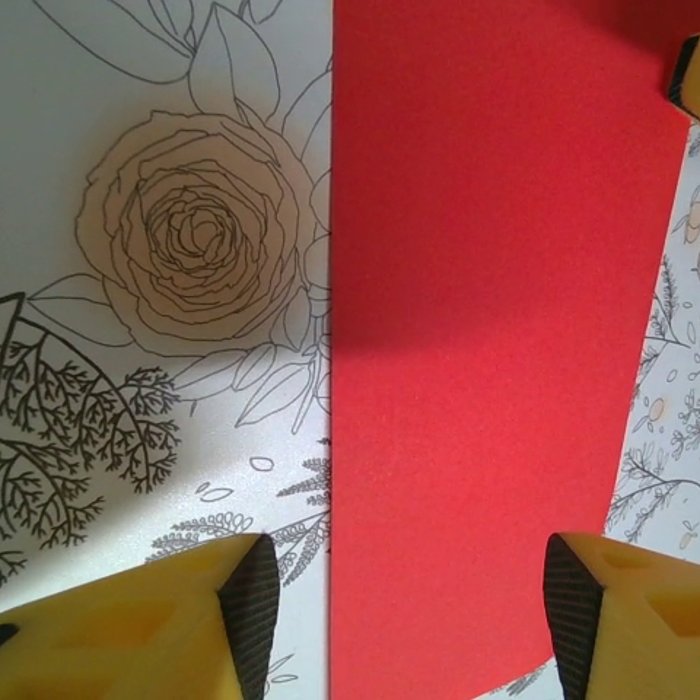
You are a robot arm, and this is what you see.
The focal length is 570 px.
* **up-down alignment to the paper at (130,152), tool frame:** 62 mm up
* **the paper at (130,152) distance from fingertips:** 78 mm
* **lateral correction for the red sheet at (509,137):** right
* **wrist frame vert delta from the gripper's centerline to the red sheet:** 59 mm up
